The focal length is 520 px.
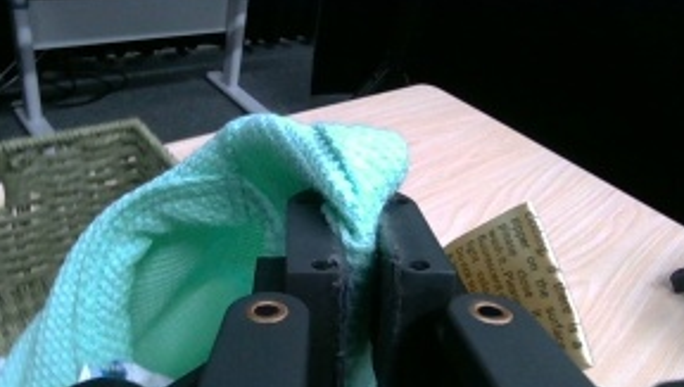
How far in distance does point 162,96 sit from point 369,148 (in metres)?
1.976

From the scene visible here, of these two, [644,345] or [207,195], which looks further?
[644,345]

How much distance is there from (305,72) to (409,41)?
771 mm

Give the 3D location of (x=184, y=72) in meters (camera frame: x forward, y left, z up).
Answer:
(2.109, 0.659, 0.506)

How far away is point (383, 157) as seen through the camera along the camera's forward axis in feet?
0.349

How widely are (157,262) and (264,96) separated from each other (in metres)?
2.016

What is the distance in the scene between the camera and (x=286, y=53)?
8.168 feet

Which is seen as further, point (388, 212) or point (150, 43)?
point (150, 43)

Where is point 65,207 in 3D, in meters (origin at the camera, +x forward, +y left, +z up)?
(0.333, 0.187, -0.010)

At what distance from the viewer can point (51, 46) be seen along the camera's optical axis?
1.545 m

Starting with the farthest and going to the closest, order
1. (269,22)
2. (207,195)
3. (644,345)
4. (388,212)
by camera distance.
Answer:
(269,22)
(644,345)
(207,195)
(388,212)

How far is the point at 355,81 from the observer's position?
1.846 metres

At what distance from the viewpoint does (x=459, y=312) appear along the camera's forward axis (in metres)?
0.073

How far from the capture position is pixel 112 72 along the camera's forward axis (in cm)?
198.0

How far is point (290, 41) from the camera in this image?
258.4 centimetres

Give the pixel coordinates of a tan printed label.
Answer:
(523,274)

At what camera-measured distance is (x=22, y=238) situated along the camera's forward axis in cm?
32.5

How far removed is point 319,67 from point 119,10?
2.243 feet
